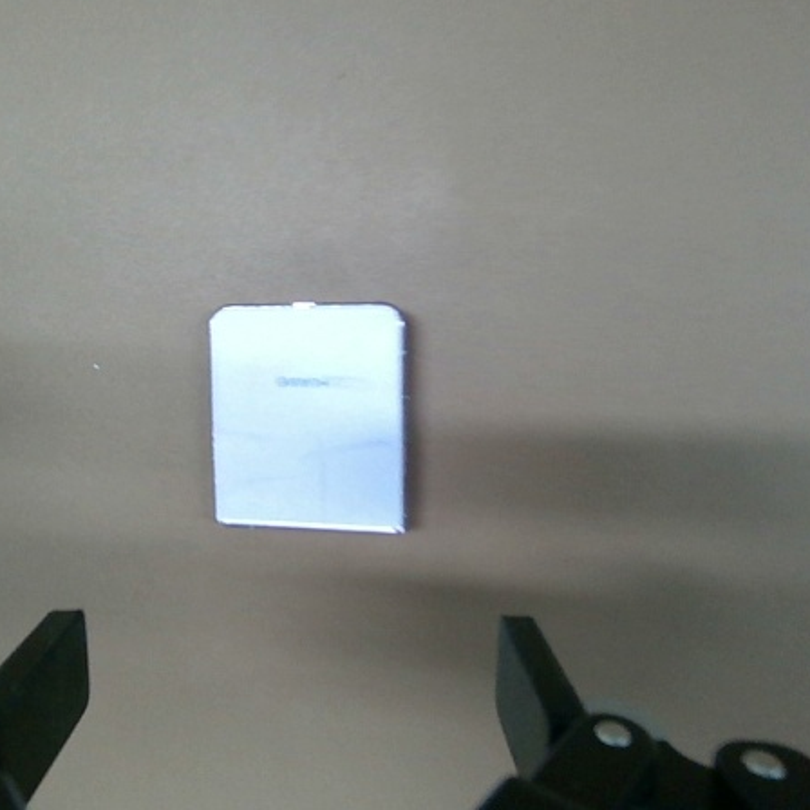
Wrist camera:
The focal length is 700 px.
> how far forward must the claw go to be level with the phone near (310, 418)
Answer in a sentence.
The approach depth from the fingertips to the phone near (310, 418) is about 10.1 centimetres.
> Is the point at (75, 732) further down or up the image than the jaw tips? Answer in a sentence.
In the image, the point at (75, 732) appears further down.
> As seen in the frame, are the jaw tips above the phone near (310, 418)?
No.
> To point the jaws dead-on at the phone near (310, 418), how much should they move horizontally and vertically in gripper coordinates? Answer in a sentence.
The sideways and vertical offset from the gripper's axis to the phone near (310, 418) is 0.2 centimetres to the left and 3.4 centimetres up.
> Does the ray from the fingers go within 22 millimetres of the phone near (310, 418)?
No.
